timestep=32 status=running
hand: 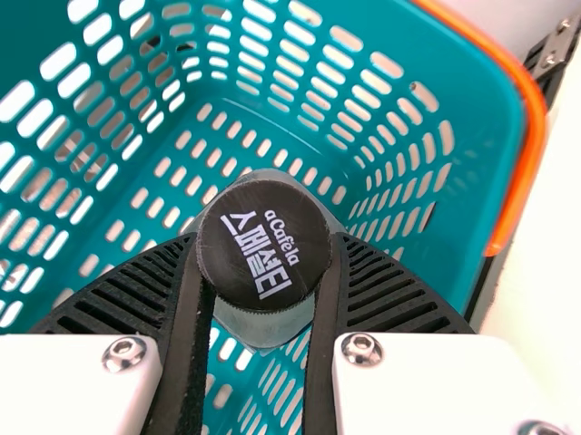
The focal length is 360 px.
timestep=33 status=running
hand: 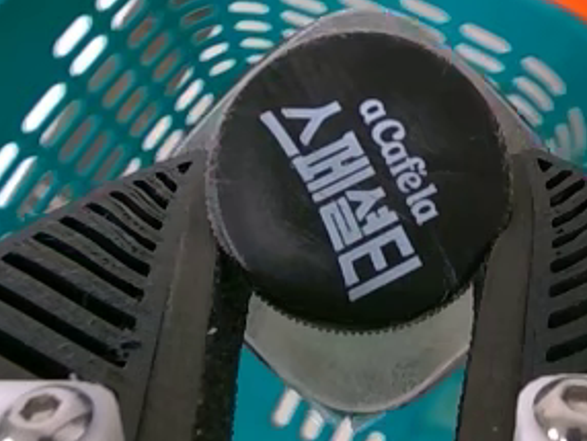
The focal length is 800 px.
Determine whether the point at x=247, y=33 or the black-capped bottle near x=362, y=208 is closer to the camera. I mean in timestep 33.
The black-capped bottle near x=362, y=208.

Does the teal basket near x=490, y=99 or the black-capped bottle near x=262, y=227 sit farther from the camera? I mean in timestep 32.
The teal basket.

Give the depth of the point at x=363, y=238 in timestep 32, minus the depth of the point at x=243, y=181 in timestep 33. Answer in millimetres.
180 mm.

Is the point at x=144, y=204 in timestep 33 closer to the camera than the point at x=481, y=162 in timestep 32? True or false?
True.

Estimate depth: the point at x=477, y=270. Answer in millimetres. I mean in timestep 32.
151 mm.

